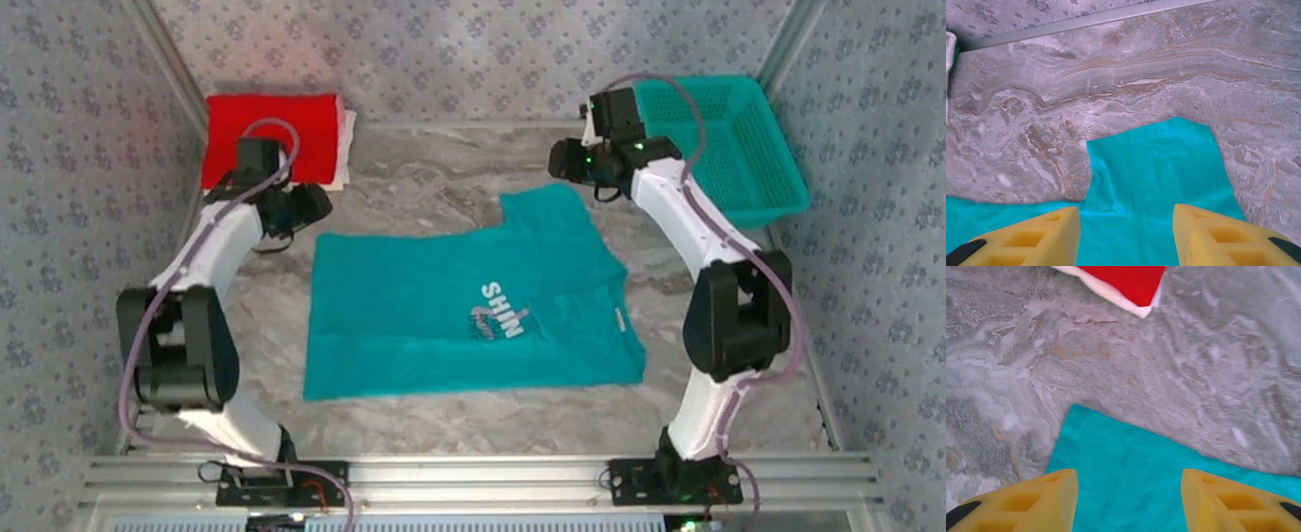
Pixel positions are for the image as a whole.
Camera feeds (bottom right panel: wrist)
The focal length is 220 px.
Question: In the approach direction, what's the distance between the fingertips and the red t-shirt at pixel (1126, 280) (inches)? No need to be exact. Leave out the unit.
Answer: 5

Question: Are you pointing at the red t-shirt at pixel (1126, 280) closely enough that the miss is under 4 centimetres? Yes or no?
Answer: no

